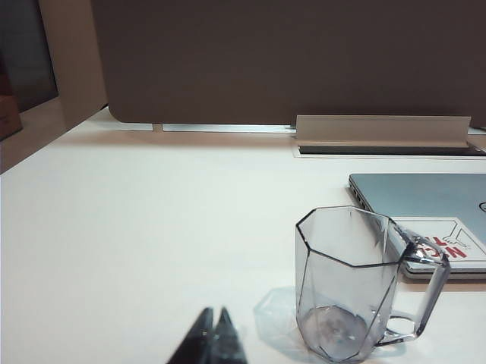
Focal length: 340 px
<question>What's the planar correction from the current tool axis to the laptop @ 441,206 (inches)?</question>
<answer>right: 10.1 inches and down: 6.5 inches</answer>
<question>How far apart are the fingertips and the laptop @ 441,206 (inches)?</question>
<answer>17.3 inches</answer>
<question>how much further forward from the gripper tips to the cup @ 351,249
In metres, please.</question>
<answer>0.166 metres</answer>
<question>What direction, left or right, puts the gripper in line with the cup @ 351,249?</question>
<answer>right</answer>
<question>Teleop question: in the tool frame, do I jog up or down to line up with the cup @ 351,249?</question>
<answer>down</answer>
